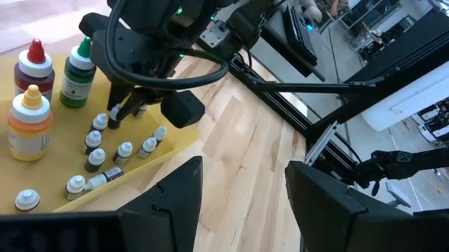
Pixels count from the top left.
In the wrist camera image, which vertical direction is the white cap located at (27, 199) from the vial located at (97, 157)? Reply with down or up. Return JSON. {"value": "down"}
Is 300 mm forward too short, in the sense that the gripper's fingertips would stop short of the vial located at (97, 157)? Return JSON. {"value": false}
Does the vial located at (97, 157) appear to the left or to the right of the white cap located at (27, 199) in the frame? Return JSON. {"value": "right"}
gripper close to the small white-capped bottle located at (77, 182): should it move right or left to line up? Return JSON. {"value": "left"}
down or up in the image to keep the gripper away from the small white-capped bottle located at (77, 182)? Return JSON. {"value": "up"}
